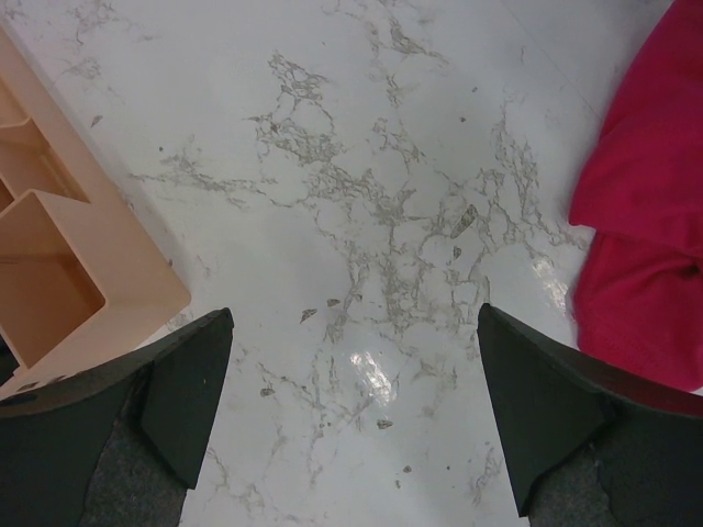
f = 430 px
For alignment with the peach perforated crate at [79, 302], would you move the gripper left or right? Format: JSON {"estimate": "left"}
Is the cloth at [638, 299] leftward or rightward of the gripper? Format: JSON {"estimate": "right"}
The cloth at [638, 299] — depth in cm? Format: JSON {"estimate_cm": 26.2}
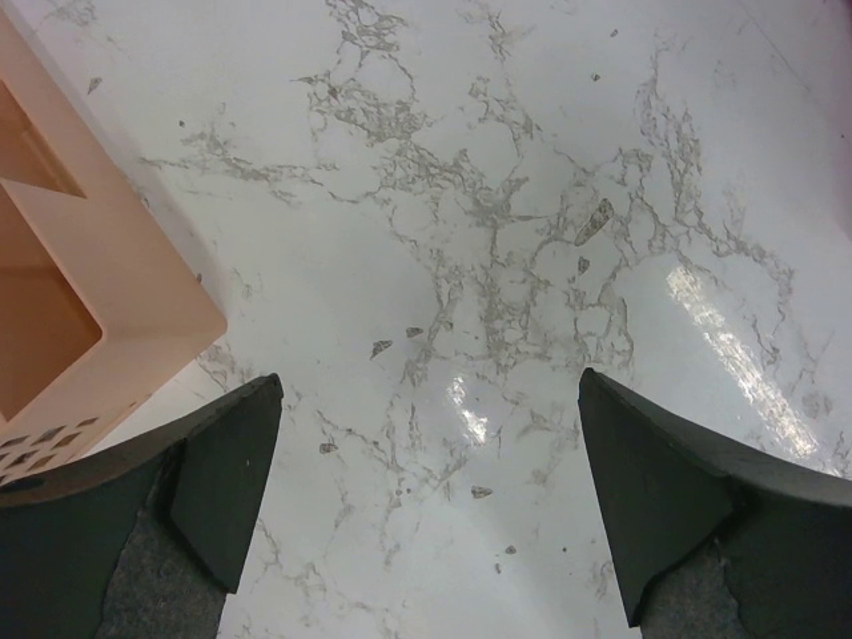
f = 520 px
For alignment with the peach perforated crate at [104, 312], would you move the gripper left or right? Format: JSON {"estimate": "left"}
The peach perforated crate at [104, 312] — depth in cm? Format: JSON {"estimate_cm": 20.7}
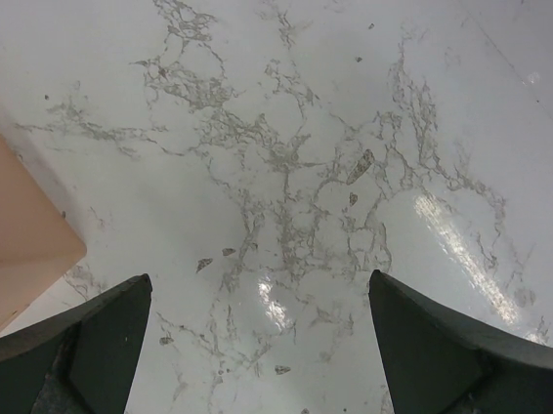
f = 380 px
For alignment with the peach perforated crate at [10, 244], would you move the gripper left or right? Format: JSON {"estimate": "left"}
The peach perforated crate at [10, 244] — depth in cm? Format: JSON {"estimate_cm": 21.3}
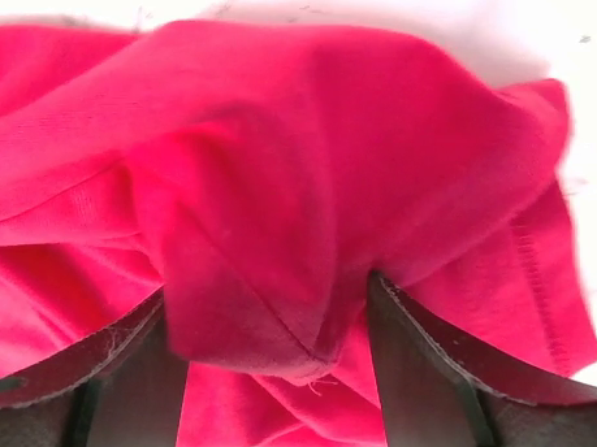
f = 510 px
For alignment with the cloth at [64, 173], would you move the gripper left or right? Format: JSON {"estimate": "left"}
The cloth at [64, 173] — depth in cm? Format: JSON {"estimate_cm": 12.7}
